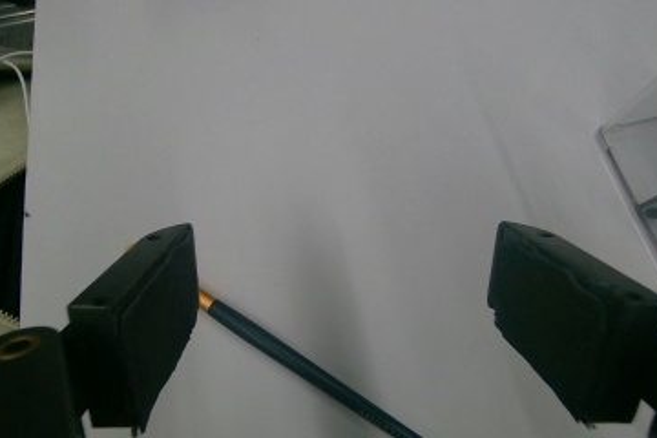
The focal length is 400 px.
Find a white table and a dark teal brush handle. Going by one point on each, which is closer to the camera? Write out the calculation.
White table: at (334, 137), depth ~ 19.6 cm
Dark teal brush handle: at (303, 364), depth ~ 15.6 cm
Depths: 15.6 < 19.6
Closer: dark teal brush handle
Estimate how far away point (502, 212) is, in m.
0.18
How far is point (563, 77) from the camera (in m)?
0.20
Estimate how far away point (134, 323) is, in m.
0.07
